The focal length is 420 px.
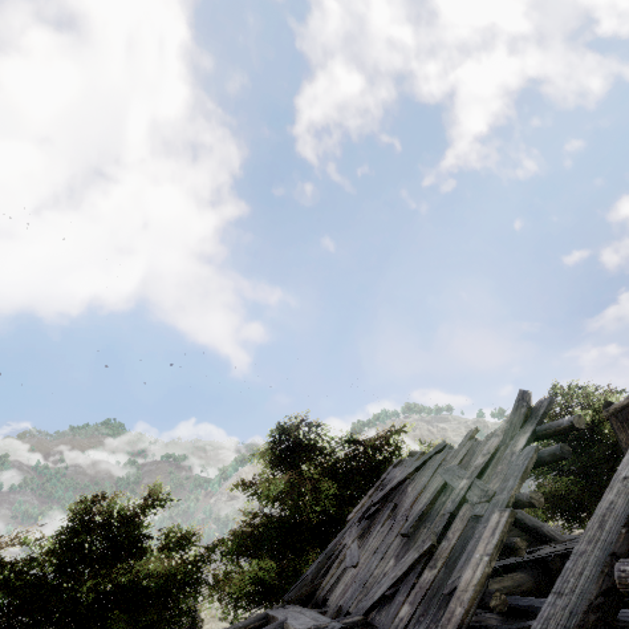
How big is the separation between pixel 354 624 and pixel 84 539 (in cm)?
1380

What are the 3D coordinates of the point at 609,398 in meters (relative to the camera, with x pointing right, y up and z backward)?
(18.64, -5.45, -25.37)

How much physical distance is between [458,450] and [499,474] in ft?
8.18

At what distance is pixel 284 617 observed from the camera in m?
8.20

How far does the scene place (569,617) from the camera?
9.24ft

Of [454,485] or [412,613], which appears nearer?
[412,613]

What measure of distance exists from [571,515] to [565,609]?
24422mm

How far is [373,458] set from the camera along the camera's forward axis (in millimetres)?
16538

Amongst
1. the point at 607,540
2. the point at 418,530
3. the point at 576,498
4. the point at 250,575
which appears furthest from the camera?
the point at 576,498

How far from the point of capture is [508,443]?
23.3 ft

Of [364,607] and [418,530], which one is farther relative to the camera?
[418,530]

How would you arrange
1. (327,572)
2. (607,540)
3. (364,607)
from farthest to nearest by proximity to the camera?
(327,572) → (364,607) → (607,540)

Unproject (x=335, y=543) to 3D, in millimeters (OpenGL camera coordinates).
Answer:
(584, -6271, -11031)

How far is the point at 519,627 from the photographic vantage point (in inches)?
169

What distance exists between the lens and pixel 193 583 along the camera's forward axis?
63.7ft

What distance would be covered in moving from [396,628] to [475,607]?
1.54 metres

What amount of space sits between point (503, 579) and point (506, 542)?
324 centimetres

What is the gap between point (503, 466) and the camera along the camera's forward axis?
6.53 meters

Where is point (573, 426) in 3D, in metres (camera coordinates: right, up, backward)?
(3.87, -1.70, -6.00)

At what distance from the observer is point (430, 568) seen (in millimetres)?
5970

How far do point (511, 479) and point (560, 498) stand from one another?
19.5 m

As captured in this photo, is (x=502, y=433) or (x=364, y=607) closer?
(x=364, y=607)

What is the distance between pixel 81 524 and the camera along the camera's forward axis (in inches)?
635
